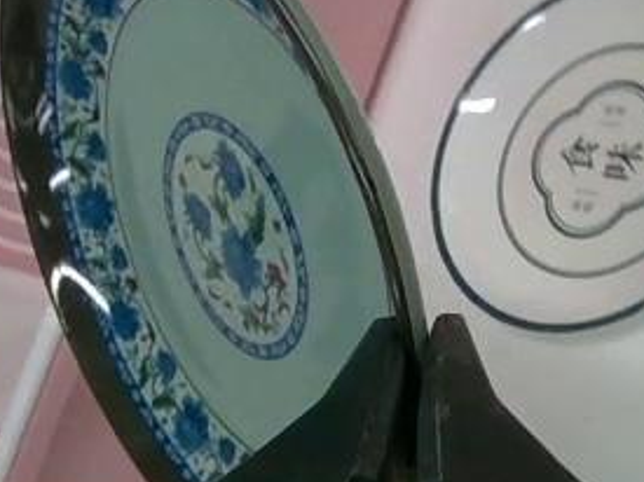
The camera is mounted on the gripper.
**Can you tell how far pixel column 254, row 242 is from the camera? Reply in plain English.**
The distance between the lens and pixel column 254, row 242 is 193mm.

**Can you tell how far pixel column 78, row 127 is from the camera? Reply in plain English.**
The distance between the lens and pixel column 78, row 127 is 231mm.

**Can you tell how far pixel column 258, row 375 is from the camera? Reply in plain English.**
The distance between the lens and pixel column 258, row 375 is 206mm.

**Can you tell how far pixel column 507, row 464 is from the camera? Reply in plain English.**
The distance between the lens and pixel column 507, row 464 is 86mm.

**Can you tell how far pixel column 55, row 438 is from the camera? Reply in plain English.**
The distance between the lens and pixel column 55, row 438 is 449mm.

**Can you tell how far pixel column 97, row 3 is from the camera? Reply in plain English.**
The distance between the lens and pixel column 97, row 3 is 203mm.

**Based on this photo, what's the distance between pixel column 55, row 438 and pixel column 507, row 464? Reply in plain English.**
A string stretched from pixel column 55, row 438 to pixel column 507, row 464 would measure 395mm.

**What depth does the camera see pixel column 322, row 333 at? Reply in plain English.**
The depth of pixel column 322, row 333 is 179mm.

